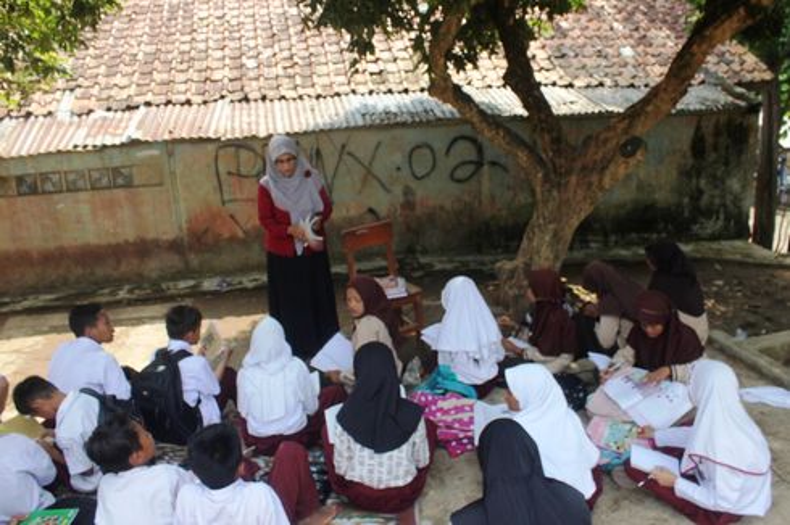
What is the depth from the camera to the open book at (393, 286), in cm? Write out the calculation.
Edges: (375, 279), (405, 280)
Actual size across the view: about 24.9 cm
Size in the image = sqrt((405 - 375)^2 + (280 - 279)^2) = 30 px
Focal length: about 690 px
Distance from the camera = focal length * actual size / size in the image = 690 * 24.9 / 30 = 572.7 cm
